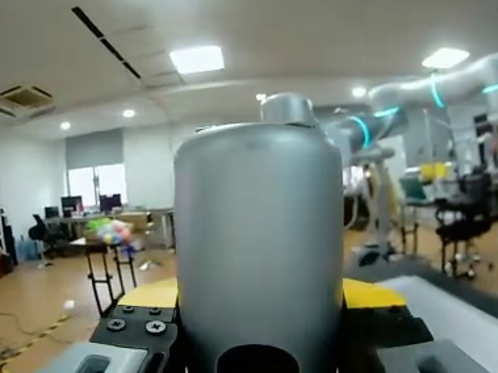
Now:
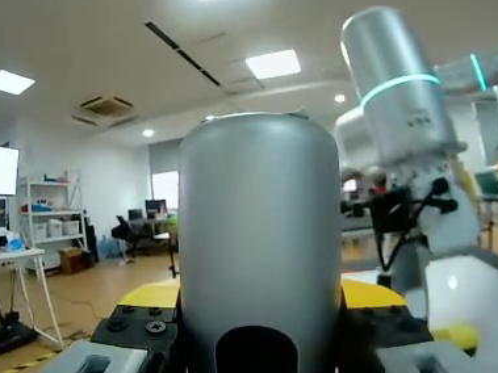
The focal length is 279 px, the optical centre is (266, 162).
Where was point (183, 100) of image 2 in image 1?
[101, 92]
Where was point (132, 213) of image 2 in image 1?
[48, 211]
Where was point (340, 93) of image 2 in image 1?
[262, 92]
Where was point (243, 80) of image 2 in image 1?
[165, 74]
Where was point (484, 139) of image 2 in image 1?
[405, 142]
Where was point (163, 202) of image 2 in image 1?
[79, 199]
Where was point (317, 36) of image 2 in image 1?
[249, 35]
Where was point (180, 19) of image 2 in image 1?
[108, 5]
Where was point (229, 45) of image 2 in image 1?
[155, 36]
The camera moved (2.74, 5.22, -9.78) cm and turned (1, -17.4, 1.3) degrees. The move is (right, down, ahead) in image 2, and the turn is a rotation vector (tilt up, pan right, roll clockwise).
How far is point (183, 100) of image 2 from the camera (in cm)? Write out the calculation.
Match in image 1: (101, 92)
Lens distortion: too large to triangulate
Depth by eye ~ 418.5 cm
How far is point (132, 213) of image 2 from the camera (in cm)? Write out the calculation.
Match in image 1: (48, 211)
Lens distortion: too large to triangulate
Depth by eye ~ 531.5 cm
